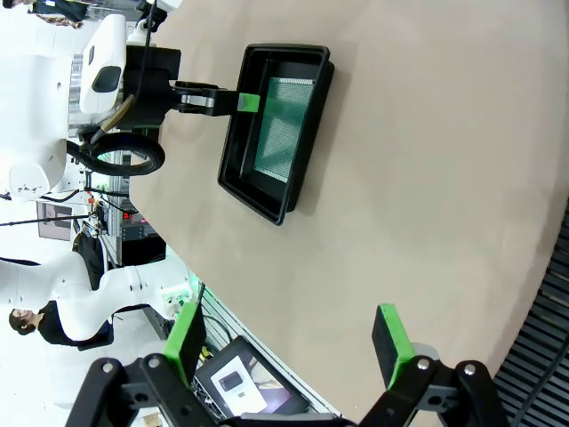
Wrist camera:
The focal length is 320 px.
camera depth of the tray located at x=233, y=170: 39.8 centimetres
point x=358, y=247 depth (from camera): 29.7 centimetres
point x=378, y=101/point x=473, y=83 farther from lens: point x=378, y=101
larger camera distance point x=412, y=31 or point x=342, y=149: point x=342, y=149
